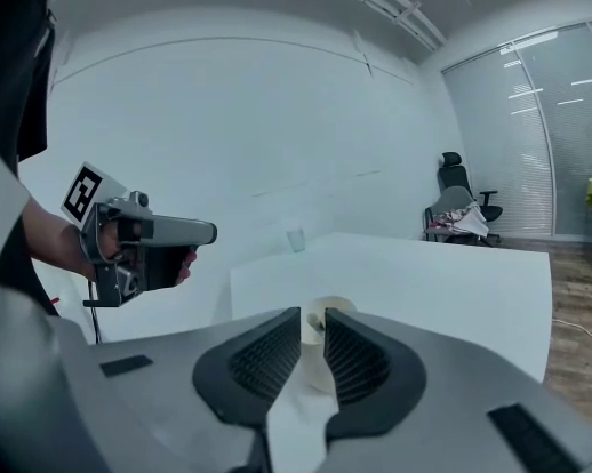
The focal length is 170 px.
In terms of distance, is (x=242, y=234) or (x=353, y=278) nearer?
(x=353, y=278)

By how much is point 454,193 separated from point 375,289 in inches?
69.29

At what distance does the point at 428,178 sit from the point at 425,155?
10.01 inches

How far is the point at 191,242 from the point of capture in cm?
17.6

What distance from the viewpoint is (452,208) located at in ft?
4.206

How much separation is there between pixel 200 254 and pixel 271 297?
520 millimetres

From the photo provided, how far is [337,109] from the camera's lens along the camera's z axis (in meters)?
0.972

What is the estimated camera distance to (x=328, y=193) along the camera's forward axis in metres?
1.016

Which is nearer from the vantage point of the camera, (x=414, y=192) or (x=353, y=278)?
(x=353, y=278)

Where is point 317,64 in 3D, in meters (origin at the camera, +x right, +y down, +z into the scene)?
(0.117, -1.206, 0.871)

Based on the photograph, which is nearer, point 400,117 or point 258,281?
point 258,281

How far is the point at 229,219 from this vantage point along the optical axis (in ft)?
2.716

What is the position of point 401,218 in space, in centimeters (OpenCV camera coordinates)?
(90.6, -14.0, 131.3)

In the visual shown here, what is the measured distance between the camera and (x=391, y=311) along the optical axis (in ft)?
0.903

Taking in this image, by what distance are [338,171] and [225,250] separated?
80.8 cm

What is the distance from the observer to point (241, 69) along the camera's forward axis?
723 millimetres

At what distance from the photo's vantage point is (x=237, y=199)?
0.830m

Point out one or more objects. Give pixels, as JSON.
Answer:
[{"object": "straw", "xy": [317, 321]}]
